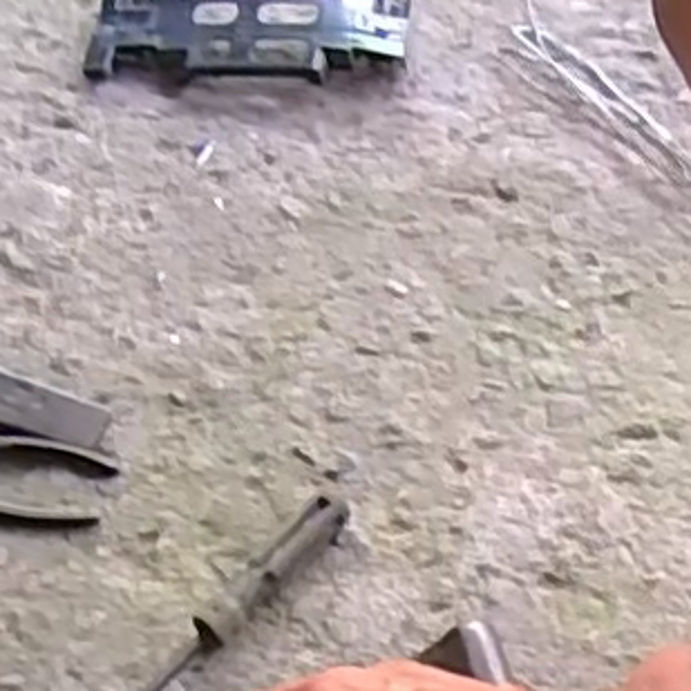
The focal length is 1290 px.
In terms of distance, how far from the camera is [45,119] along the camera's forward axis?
0.84 metres

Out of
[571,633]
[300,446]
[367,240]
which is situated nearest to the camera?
[571,633]

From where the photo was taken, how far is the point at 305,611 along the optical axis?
1.992ft

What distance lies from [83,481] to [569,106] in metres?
0.39

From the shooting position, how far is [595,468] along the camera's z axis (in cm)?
65.0

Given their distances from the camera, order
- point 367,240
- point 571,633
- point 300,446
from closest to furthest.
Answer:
point 571,633, point 300,446, point 367,240

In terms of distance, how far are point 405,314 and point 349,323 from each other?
3.2cm

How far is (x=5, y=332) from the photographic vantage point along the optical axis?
2.399ft

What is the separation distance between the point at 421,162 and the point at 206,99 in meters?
0.15

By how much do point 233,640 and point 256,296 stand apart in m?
0.21

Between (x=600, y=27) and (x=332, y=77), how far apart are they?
7.42 inches

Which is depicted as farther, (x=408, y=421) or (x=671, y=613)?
(x=408, y=421)

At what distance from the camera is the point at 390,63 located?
0.83m

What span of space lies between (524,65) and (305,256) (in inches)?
8.25

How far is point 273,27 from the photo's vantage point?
0.85 metres

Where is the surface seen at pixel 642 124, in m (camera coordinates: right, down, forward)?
(0.185, -0.138, 0.797)

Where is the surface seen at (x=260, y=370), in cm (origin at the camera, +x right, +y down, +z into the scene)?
(-4.6, 1.4, 70.4)

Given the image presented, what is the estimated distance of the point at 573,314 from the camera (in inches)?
28.14

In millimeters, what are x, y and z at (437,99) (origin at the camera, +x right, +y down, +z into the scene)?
(59, -158, 831)

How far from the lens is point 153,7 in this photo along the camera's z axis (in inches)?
34.14

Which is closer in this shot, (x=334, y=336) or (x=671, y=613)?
(x=671, y=613)

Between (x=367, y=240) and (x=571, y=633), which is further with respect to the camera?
(x=367, y=240)

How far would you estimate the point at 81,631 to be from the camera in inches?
24.00
